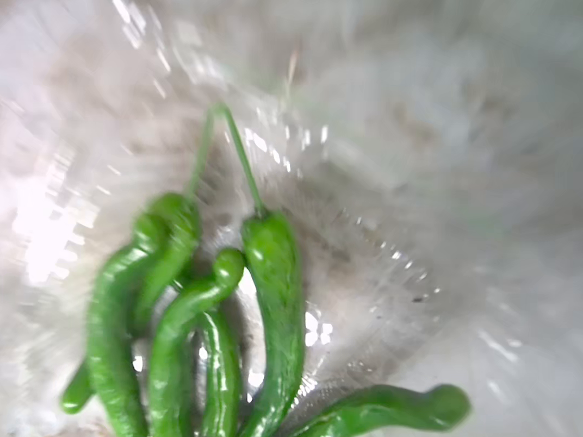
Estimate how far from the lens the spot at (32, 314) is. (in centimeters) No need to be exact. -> Roughly 15 cm.
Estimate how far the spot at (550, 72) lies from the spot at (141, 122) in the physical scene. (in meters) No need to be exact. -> 0.13 m or so.
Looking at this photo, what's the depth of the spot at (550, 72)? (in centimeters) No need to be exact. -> It's about 13 cm away.
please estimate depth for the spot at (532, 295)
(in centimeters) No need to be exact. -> That's 14 cm.
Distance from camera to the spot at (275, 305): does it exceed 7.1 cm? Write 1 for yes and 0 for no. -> 1
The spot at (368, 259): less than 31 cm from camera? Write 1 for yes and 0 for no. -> 1
